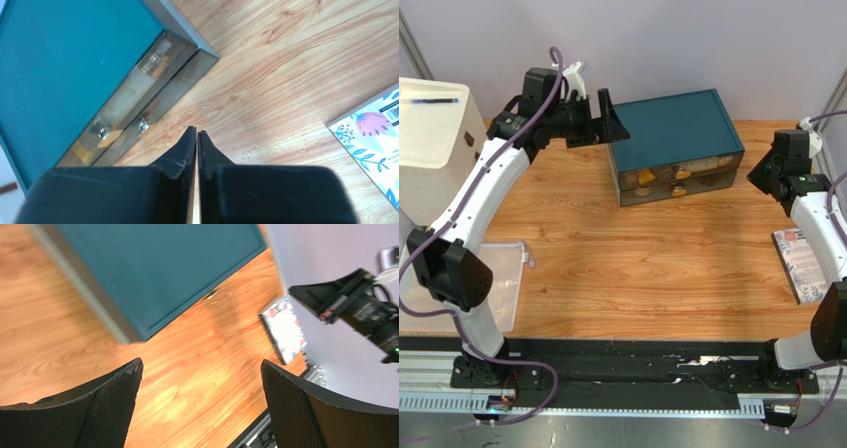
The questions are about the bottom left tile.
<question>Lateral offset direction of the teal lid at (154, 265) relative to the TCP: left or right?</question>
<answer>left</answer>
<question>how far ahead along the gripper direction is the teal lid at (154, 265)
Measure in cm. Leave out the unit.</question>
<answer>17.0</answer>
